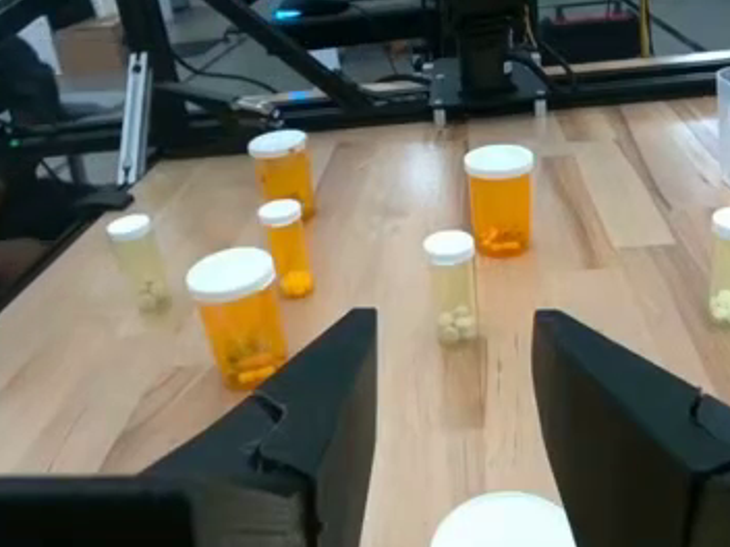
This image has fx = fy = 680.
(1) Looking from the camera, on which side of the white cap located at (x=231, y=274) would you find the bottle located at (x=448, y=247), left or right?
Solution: right
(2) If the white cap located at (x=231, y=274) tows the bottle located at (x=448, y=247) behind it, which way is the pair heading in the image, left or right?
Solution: left
